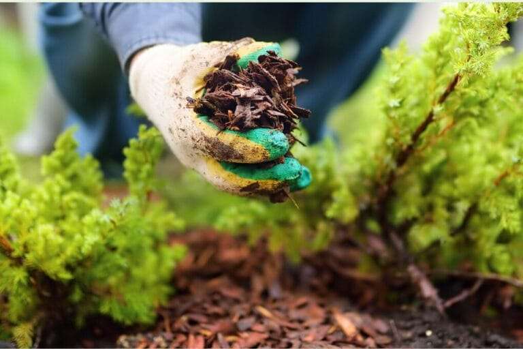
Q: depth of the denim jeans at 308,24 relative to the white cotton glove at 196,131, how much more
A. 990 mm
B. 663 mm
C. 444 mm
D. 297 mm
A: C.
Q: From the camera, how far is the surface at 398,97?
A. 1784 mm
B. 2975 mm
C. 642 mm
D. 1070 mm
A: C.
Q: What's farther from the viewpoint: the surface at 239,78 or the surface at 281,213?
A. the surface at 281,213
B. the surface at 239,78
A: A.
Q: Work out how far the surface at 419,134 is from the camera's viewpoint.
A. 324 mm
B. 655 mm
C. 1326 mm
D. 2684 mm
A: B.
